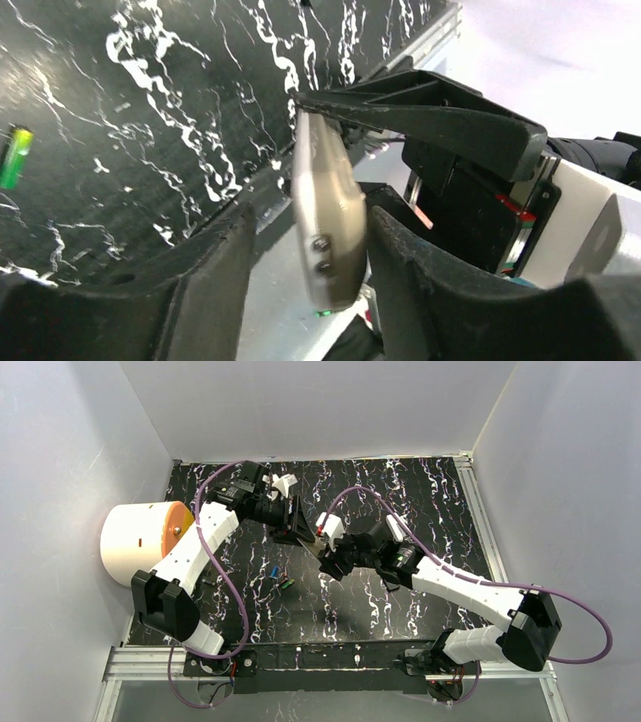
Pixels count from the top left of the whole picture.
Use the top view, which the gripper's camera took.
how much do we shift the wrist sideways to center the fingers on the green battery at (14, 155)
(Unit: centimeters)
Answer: 20.4 cm to the left
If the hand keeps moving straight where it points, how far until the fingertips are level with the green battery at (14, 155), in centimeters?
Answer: roughly 7.9 cm
